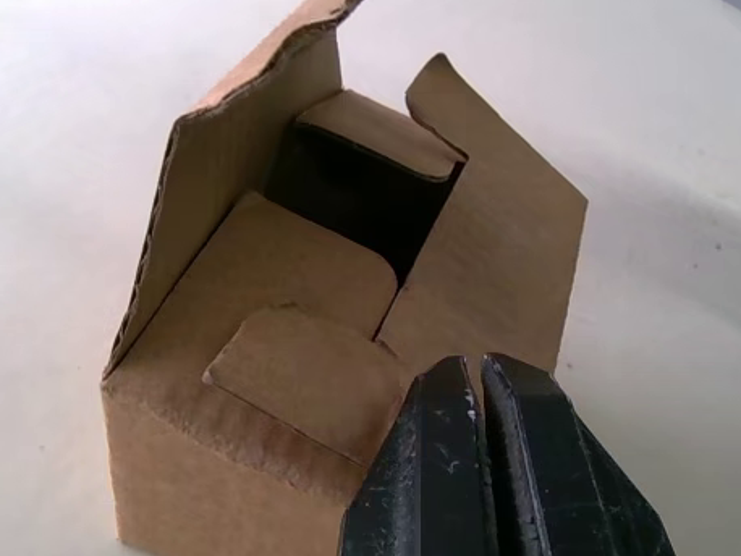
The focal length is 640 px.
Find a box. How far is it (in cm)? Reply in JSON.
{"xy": [340, 241], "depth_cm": 12.1}
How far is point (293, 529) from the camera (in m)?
0.10
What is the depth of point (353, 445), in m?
0.10
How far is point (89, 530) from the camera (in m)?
0.13
